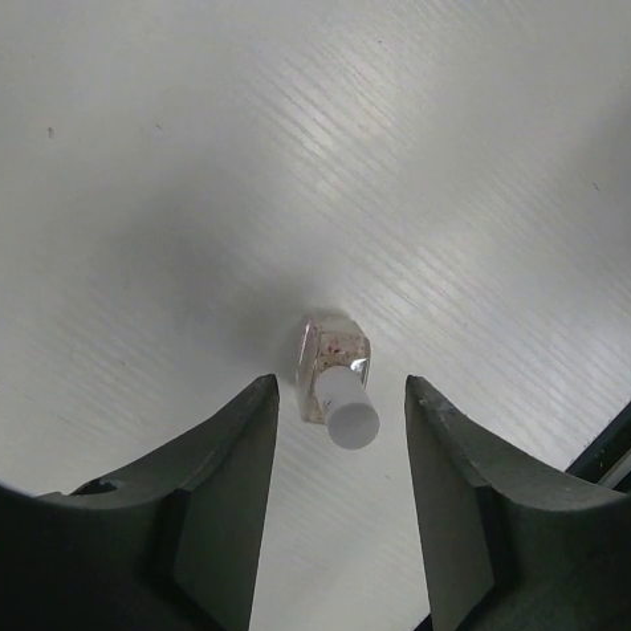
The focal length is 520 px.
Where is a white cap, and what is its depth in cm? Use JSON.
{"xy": [350, 416], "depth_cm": 15.5}
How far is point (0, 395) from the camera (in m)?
0.20
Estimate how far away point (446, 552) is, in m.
0.09
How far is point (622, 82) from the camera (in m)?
0.20
